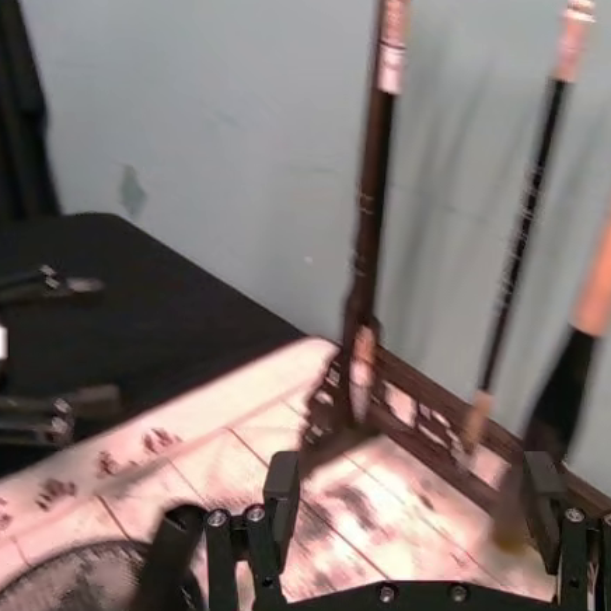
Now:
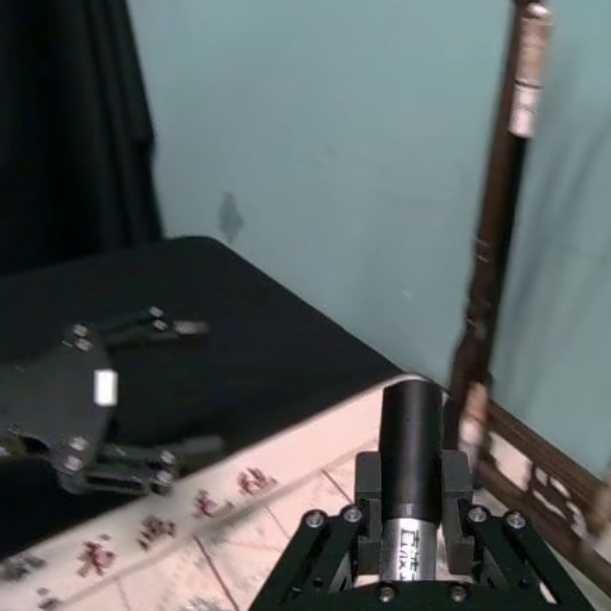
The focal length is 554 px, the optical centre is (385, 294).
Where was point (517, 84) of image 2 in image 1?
[383, 45]
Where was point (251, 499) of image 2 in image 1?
[155, 457]
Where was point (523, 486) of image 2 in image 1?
[411, 423]
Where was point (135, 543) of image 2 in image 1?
[33, 504]
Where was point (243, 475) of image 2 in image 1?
[146, 436]
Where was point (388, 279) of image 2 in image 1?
[290, 245]
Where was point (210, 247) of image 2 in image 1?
[110, 221]
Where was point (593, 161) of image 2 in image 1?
[468, 126]
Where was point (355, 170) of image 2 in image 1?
[254, 138]
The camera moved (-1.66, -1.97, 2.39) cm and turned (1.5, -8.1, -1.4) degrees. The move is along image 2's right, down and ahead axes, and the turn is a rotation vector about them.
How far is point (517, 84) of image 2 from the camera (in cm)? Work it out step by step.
In image 1: (383, 45)
Lens distortion: small
Without the rotation = (383, 45) rotated by (-1.5, 8.1, 1.4) degrees = (467, 61)
Disparity in x = 467 − 517 = -50 px
Pixels from centre = 467 − 385 = 82 px
Depth = (focal length × move right − pixels from centre × move ahead) ÷ disparity = (554 × (-1.66) − 82 × 2.39) ÷ (-50) = (-919.64 − 195.98) ÷ (-50) = -1115.62 ÷ (-50) = 22.3 cm
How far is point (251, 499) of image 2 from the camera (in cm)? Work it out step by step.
In image 1: (155, 457)
Lens distortion: small
Without the rotation = (155, 457) rotated by (-1.5, 8.1, 1.4) degrees = (237, 460)
Disparity in y = 460 − 499 = -39 px
Pixels from centre = 460 − 294 = 166 px
Depth = (focal length × move down − pixels from centre × move ahead) ÷ disparity = (554 × (-1.97) − 166 × 2.39) ÷ (-39) = (-1091.38 − 396.74) ÷ (-39) = -1488.12 ÷ (-39) = 38.2 cm
